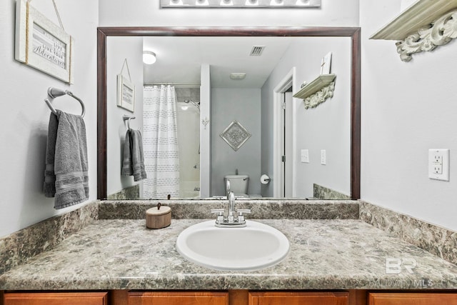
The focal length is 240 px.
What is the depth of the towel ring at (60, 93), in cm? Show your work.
Endpoints: (44, 99), (85, 107)
Real size ≈ 16.6 cm
Apparent size = sqrt((85 - 44)^2 + (107 - 99)^2) = 42 px
Depth = focal length * real size / apparent size = 240 * 16.6 / 42 = 94.9 cm
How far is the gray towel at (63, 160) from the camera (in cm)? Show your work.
Endpoints: (60, 110), (59, 209)
Real size ≈ 37.3 cm
Apparent size = sqrt((60 - 59)^2 + (209 - 110)^2) = 99 px
Depth = focal length * real size / apparent size = 240 * 37.3 / 99 = 90.4 cm
